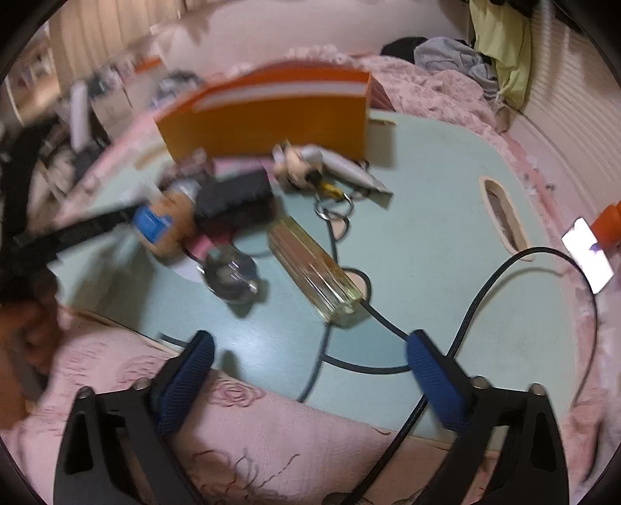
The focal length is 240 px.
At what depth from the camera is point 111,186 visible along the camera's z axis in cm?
26.3

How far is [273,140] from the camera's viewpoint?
20.8 centimetres

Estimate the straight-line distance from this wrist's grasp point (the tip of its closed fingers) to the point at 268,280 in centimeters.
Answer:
4.1

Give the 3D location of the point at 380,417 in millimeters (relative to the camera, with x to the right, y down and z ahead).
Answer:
(34, 74, 95)

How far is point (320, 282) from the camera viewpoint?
12.3cm

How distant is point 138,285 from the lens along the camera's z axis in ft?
0.49

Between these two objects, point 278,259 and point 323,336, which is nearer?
point 323,336

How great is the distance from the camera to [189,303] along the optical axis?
139 mm

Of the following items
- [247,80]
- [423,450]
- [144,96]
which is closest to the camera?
[423,450]

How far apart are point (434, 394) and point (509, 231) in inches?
7.01

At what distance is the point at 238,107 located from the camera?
7.10 inches

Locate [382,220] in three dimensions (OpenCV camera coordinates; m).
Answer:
(0.052, -0.032, 0.165)

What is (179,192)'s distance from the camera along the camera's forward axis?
16.4 centimetres

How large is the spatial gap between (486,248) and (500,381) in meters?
0.10

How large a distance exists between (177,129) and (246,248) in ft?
0.60

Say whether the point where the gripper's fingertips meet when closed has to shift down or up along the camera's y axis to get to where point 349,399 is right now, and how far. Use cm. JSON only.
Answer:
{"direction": "down", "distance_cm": 2.9}

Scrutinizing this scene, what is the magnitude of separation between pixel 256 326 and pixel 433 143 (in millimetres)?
271

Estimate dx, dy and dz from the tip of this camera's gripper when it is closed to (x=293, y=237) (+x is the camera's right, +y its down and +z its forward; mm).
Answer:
(-11, -53, 12)

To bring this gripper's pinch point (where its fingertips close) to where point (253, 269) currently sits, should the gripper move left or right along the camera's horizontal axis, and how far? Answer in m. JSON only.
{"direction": "left", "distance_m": 0.033}

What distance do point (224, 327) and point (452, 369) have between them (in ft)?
0.39

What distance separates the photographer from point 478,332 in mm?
111

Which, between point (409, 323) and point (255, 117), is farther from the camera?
point (255, 117)

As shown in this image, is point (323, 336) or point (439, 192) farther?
point (439, 192)

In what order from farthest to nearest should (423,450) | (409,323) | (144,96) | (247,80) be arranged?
(144,96), (247,80), (409,323), (423,450)

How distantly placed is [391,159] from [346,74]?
139mm

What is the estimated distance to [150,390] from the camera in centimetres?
6.1

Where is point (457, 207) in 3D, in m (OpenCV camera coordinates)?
(0.123, -0.048, 0.168)
